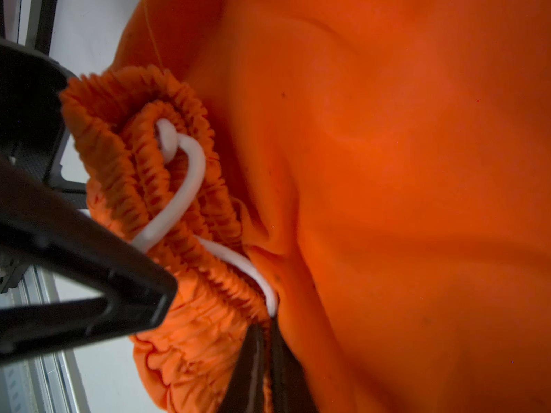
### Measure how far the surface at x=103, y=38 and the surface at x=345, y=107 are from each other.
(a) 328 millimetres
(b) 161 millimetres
b

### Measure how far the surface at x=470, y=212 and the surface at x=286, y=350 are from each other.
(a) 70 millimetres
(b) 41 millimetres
a

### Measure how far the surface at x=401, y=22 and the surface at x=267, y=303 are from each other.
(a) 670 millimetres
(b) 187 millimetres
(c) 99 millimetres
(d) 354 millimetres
c

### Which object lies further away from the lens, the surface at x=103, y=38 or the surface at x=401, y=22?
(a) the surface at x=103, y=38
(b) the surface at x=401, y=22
a

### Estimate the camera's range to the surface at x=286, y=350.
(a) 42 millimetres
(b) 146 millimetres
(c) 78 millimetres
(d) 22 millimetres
c

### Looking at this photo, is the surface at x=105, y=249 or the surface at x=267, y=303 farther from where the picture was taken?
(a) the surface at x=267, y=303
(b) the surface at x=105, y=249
a

